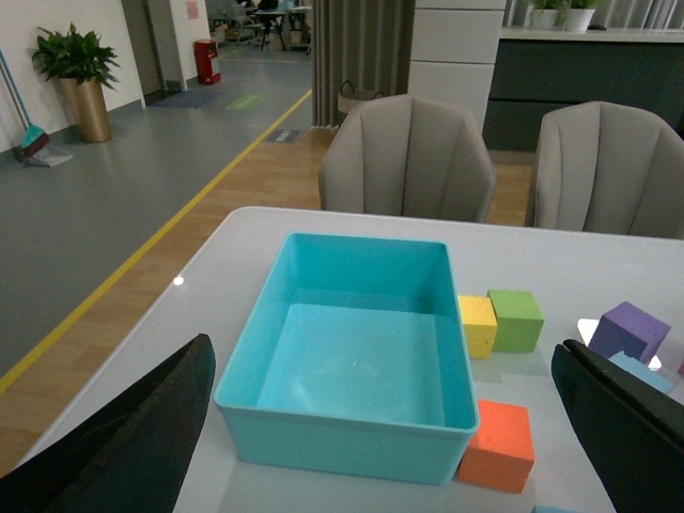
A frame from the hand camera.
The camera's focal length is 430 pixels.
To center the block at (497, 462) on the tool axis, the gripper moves 13.8 centimetres right and 29.3 centimetres down.
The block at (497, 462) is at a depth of 39.9 centimetres.
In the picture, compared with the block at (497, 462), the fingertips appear higher.
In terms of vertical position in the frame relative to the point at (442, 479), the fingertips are further up.
